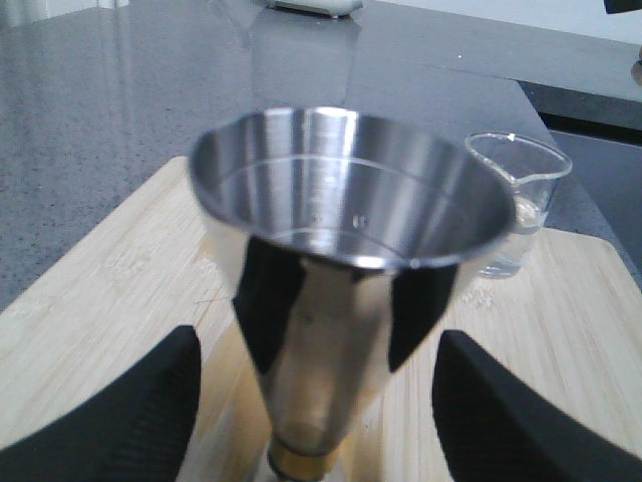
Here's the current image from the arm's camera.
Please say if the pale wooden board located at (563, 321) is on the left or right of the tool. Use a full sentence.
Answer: In the photo, the pale wooden board is found to the right of the gripper.
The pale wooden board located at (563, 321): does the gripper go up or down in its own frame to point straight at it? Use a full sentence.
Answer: In the gripper's frame, pointing straight at the pale wooden board located at (563, 321) requires the gripper to move down.
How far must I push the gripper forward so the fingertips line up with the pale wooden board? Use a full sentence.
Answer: The approach depth from the fingertips to the pale wooden board is about 9.9 cm.
